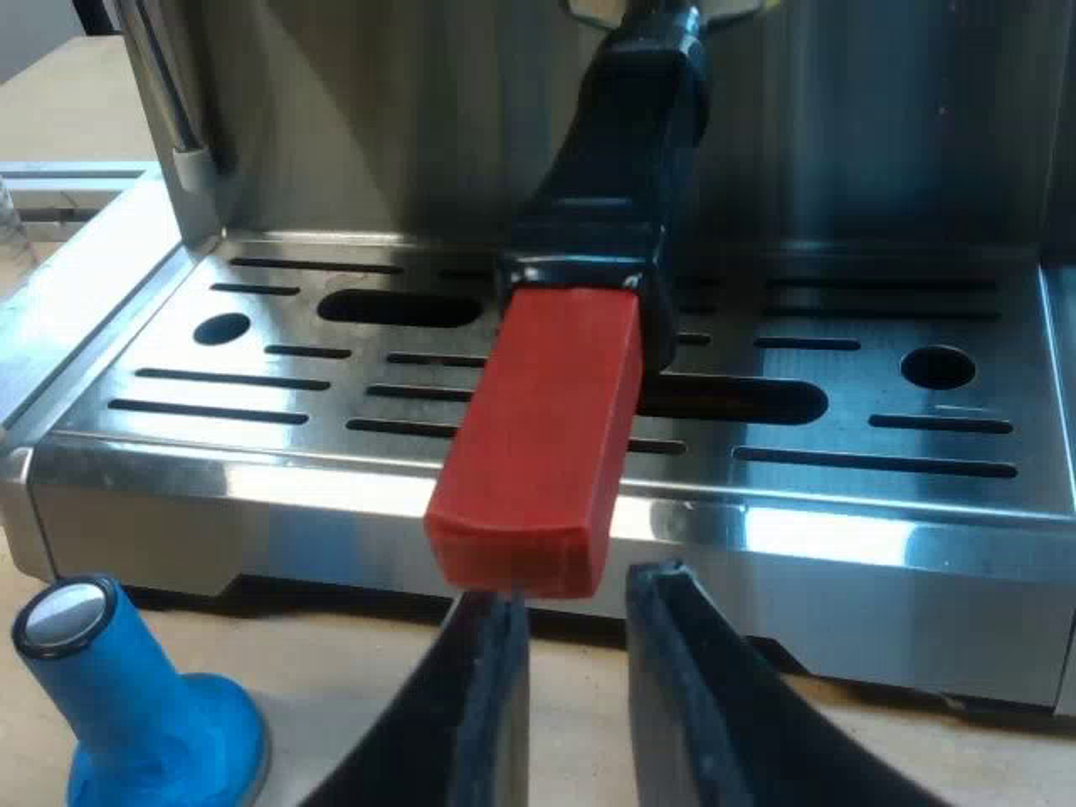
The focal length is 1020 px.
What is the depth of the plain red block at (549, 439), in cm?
13.7
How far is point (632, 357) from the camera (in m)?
0.15
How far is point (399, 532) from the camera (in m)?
0.27
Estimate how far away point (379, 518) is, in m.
0.27
